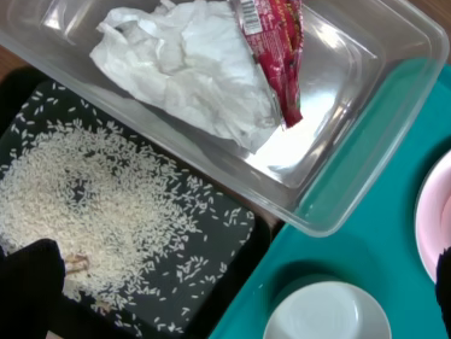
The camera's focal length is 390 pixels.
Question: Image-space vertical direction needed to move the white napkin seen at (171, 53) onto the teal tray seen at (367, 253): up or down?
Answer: down

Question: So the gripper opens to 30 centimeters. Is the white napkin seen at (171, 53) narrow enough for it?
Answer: yes

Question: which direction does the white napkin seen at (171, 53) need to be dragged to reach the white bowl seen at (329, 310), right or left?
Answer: right

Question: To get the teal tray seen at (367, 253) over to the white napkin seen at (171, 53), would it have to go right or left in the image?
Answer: left

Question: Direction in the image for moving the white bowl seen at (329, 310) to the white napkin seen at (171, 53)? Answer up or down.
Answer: up

